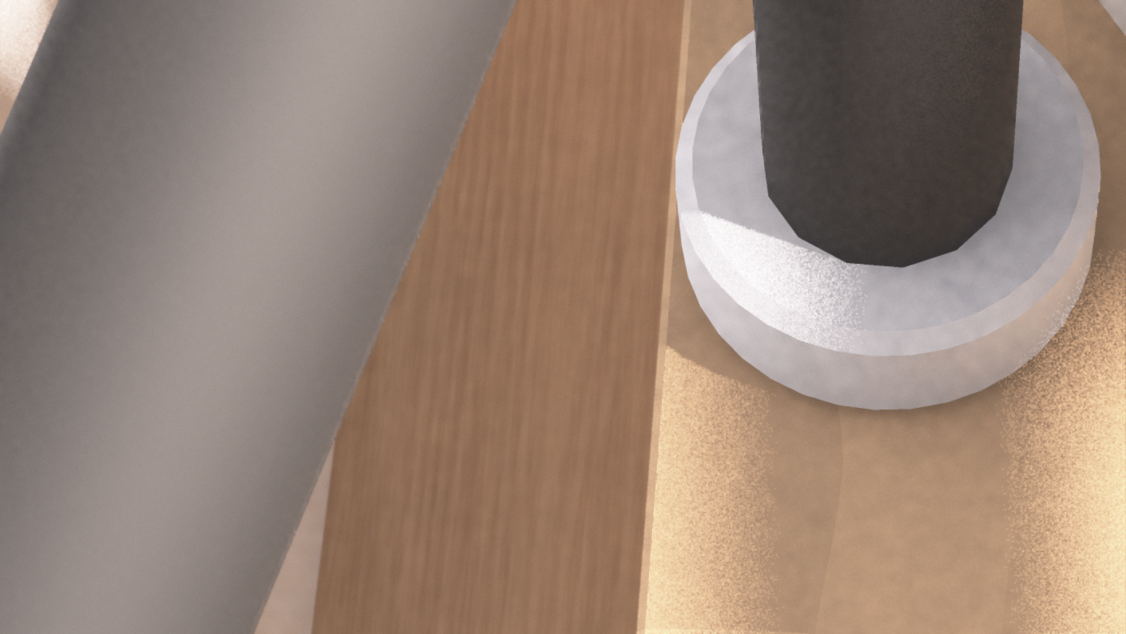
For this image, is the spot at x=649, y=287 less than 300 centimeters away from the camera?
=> yes
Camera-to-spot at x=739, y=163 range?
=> 77.4 centimeters
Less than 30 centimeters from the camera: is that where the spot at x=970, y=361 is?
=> no
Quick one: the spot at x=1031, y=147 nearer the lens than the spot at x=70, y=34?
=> no
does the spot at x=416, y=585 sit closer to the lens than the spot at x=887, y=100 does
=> no
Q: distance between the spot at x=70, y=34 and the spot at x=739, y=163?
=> 34.9 centimeters
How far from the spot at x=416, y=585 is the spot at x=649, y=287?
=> 20.8 centimeters
